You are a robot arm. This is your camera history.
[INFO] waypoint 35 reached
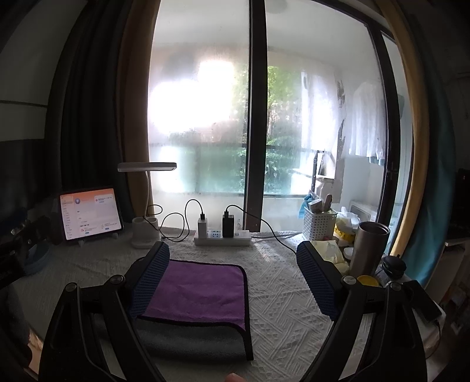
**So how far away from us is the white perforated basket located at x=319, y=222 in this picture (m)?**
~0.545 meters.

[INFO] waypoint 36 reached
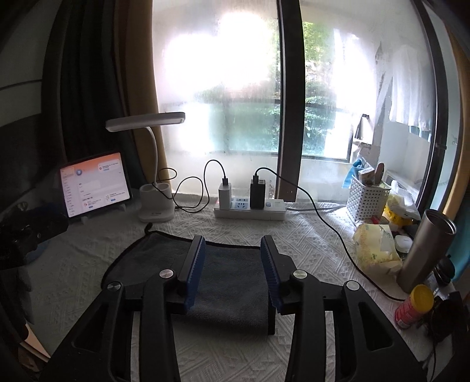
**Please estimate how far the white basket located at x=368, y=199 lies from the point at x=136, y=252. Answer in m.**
~0.565 meters.

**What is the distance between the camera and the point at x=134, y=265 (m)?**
~0.294 meters.

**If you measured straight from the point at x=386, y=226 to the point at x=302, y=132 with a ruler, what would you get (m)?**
~0.381 meters.

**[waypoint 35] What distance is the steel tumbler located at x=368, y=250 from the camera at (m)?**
~0.308 meters.

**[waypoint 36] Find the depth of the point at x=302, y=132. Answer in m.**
~0.532 meters.

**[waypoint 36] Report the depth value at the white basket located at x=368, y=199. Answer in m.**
~0.369 meters.

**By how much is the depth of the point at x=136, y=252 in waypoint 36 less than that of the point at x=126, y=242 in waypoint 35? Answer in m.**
0.192 meters.

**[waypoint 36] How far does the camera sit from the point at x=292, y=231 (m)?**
~0.418 meters.

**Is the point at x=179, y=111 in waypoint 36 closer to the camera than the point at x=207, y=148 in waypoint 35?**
Yes.

